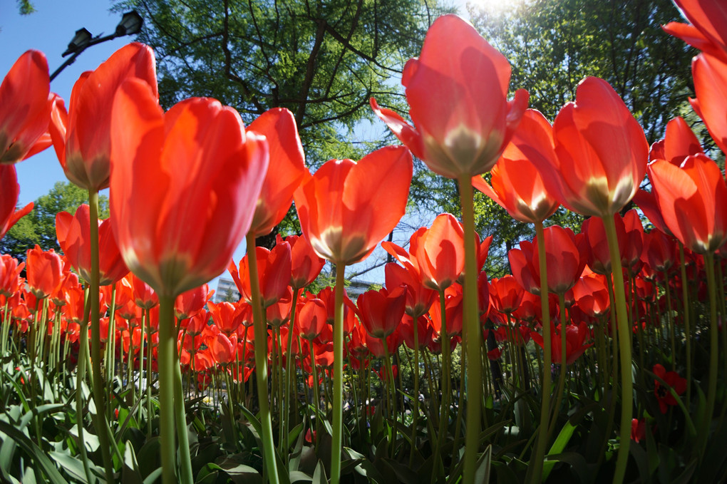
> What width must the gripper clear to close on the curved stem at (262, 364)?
0.6 cm
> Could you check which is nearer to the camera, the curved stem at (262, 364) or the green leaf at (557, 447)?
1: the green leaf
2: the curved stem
2
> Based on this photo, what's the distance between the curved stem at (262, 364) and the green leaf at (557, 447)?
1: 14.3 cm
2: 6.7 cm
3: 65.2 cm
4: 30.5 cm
4
